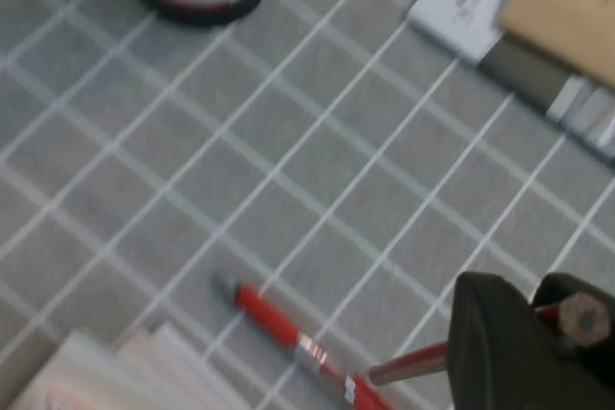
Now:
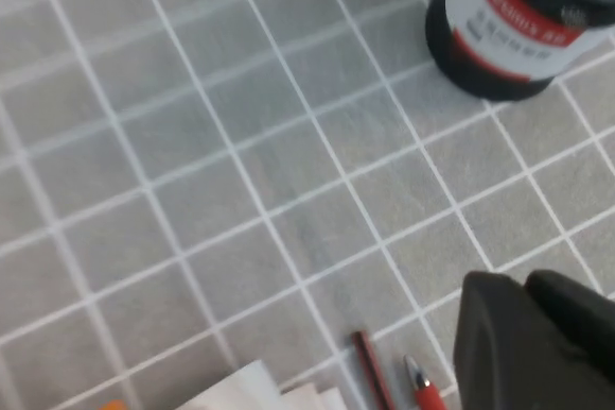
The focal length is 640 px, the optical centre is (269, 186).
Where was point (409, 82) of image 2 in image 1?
[141, 38]
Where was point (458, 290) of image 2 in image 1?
[245, 200]
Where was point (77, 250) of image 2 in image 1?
out of view
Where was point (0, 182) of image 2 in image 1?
out of view
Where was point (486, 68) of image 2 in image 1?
[192, 1]
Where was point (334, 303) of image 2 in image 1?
[139, 255]
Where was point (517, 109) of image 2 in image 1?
[246, 25]
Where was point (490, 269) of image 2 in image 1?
[266, 171]
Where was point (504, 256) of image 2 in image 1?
[274, 156]
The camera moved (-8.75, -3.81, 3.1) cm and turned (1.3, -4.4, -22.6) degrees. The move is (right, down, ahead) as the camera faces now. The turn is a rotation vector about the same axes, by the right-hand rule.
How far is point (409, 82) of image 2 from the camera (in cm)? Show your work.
Same point in image 1: (141, 38)
Lens distortion: small
Corrected for the turn = (141, 38) rotated by (-1.3, 4.4, 22.6) degrees = (253, 26)
Shift in x = 253 - 409 = -156 px
Pixels from centre = 253 - 269 = -16 px
Depth = (focal length · move right - pixels from centre · move ahead) / shift = (640 · (-8.75) - (-16) · 3.1) / (-156) = (-5600 - (-49.6)) / (-156) = -5550.4 / (-156) = 35.6 cm
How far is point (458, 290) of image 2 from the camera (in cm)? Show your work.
Same point in image 1: (245, 200)
Lens distortion: small
Corrected for the turn = (245, 200) rotated by (-1.3, 4.4, 22.6) degrees = (287, 213)
Shift in x = 287 - 458 = -171 px
Pixels from centre = 287 - 269 = 18 px
Depth = (focal length · move right - pixels from centre · move ahead) / shift = (640 · (-8.75) - 18 · 3.1) / (-171) = (-5600 - 55.8) / (-171) = -5655.8 / (-171) = 33.1 cm
